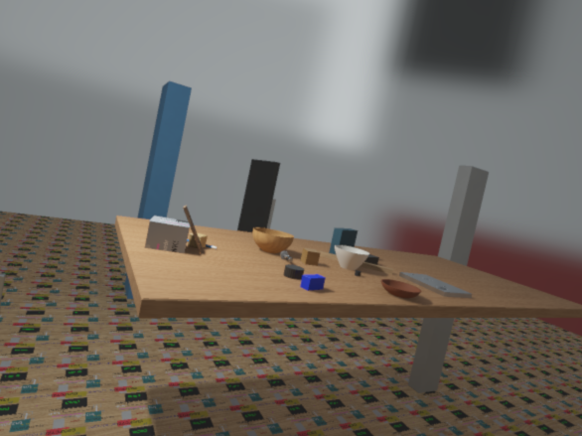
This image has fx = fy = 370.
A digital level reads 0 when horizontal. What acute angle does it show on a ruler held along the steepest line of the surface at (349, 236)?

Approx. 90°

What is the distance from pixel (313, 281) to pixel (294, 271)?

Approx. 7 centimeters

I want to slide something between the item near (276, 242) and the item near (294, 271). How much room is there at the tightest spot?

Approx. 17 centimeters

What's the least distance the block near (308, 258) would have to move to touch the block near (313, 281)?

Approx. 20 centimeters

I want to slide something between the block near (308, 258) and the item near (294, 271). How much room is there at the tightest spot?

Approx. 14 centimeters

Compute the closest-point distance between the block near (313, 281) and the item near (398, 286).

Approx. 16 centimeters

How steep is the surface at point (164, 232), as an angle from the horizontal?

Approx. 90°

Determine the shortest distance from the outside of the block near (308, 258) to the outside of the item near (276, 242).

Approx. 4 centimeters

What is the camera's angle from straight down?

Approx. 85°

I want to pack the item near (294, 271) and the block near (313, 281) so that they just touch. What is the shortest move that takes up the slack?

Approx. 4 centimeters

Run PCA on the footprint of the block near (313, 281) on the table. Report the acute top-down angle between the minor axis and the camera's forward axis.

Approx. 44°

